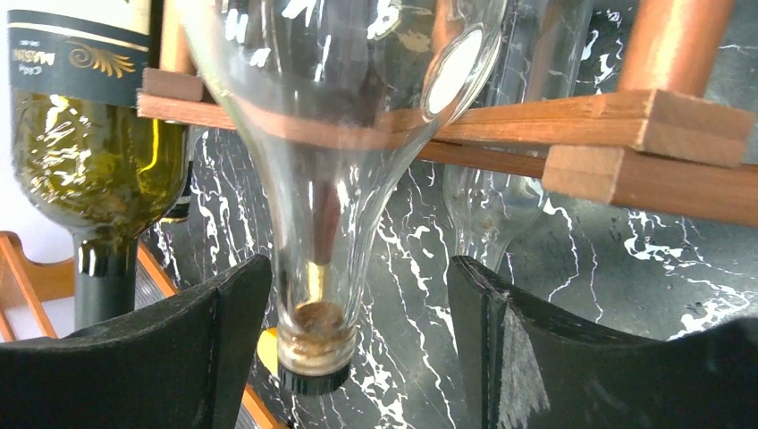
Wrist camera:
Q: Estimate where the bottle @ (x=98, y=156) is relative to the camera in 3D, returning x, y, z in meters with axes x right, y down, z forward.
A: -0.130, -0.029, 0.177
